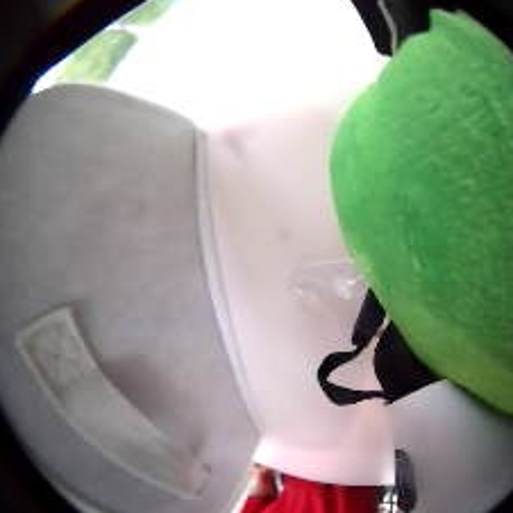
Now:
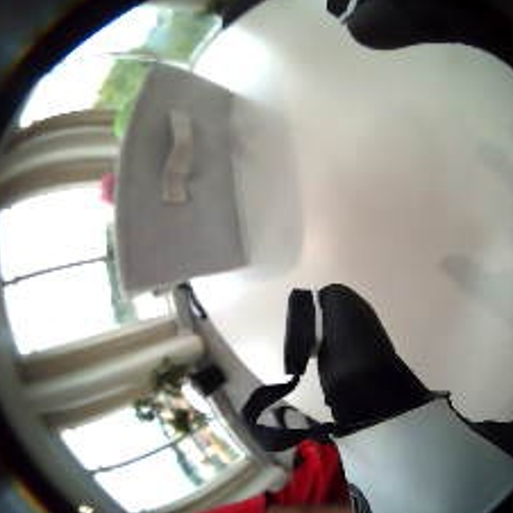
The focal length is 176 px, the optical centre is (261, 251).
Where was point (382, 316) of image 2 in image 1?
[375, 452]
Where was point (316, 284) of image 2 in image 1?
[337, 445]
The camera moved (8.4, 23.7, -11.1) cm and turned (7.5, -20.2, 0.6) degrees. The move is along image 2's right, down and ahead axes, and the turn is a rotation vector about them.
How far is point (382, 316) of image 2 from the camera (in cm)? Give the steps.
Match in image 1: (375, 452)
Lens distortion: too large to triangulate
Estimated depth ~ 12.8 cm
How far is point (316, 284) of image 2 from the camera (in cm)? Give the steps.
Match in image 1: (337, 445)
Lens distortion: too large to triangulate
Estimated depth ~ 17.1 cm
